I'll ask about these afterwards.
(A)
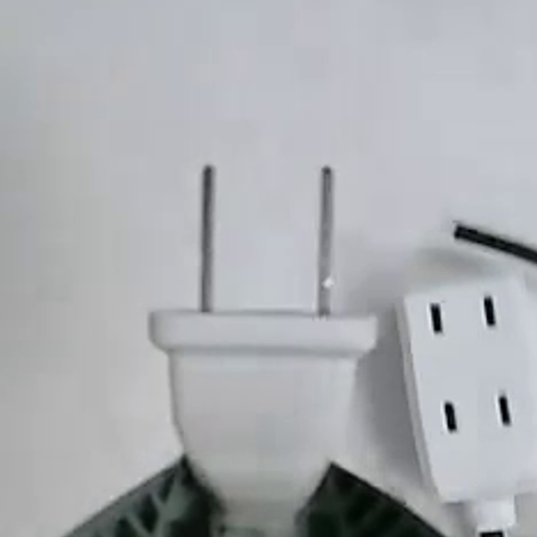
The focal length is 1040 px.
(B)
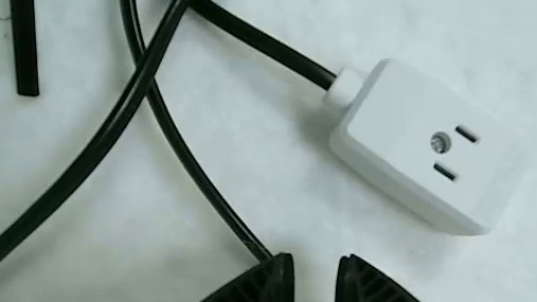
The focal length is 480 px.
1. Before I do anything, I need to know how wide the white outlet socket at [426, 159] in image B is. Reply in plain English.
About 3.8 centimeters.
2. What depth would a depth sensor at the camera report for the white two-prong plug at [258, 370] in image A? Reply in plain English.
Approximately 12.0 centimeters.
